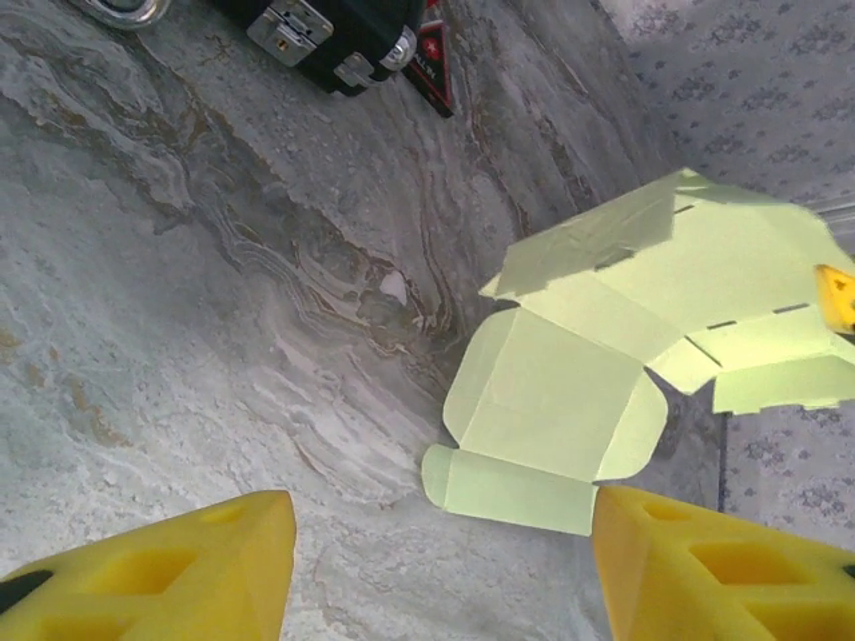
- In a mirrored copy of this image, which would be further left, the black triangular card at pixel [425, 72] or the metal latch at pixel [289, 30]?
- The black triangular card
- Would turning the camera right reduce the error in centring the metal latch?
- No
